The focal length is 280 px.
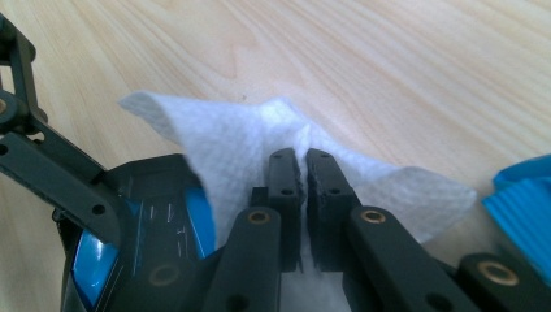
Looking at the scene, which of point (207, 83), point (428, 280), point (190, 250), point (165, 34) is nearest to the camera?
point (428, 280)

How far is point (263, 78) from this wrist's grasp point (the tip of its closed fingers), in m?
0.059

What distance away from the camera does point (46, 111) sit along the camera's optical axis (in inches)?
6.49

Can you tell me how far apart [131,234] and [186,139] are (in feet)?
0.106

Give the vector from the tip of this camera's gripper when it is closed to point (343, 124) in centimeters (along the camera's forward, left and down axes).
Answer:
(1.5, -2.2, -2.1)

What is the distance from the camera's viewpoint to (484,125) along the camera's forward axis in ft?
0.378

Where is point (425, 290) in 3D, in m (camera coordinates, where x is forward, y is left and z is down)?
(0.046, -0.025, 0.022)

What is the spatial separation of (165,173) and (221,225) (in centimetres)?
2.3

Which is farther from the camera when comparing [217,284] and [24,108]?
[24,108]

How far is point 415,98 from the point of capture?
126 millimetres

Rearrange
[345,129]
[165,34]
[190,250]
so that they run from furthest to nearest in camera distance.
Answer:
[165,34], [345,129], [190,250]

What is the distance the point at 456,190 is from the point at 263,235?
2.60 inches

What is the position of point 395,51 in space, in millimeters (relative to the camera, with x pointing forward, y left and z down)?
(138, -59, -51)

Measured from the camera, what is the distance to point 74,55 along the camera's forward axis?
0.181m

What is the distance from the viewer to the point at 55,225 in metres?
0.132

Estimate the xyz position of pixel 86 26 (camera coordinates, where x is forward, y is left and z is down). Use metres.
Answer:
(0.191, 0.129, -0.088)

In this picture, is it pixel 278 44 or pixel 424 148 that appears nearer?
pixel 424 148

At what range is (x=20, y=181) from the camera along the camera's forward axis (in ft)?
0.262

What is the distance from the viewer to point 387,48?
0.457ft

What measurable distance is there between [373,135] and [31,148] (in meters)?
0.120

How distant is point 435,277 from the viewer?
49 millimetres

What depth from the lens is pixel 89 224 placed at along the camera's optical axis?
0.282 ft

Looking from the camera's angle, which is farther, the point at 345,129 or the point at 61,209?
the point at 345,129

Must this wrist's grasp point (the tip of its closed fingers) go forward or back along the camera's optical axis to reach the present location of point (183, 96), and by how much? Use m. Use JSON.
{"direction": "forward", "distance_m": 0.038}

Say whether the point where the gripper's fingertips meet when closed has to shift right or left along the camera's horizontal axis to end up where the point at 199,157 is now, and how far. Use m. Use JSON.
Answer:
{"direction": "left", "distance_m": 0.032}

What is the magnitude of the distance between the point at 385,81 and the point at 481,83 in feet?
0.131
